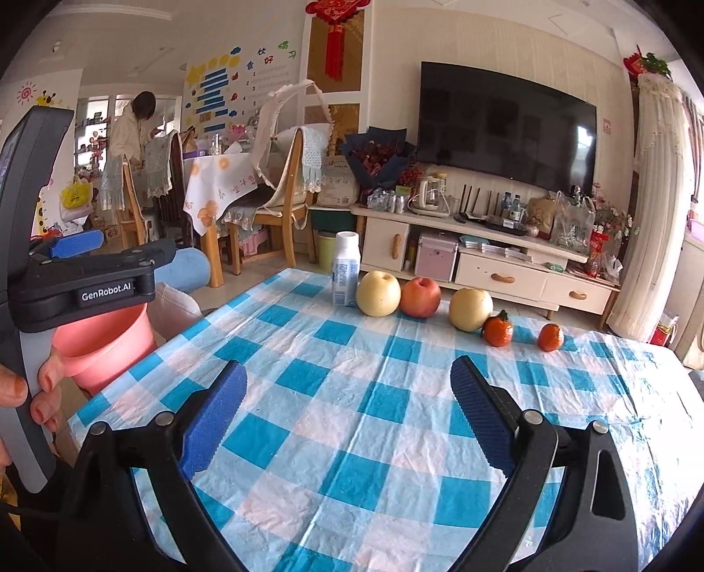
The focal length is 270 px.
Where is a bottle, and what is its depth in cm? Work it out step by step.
Position in the image: (346, 275)
Edge pixels: (342, 306), (349, 231)
Size in the image = √((349 - 342)² + (306 - 231)²) = 75 px
Real size ≈ 13.9 cm
Depth = focal length · real size / size in the image = 270 · 13.9 / 75 = 50.0 cm
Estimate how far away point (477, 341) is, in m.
0.421
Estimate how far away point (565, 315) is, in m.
1.315
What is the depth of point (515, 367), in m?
0.356
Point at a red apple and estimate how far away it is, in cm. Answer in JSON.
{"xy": [420, 297], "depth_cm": 45.6}
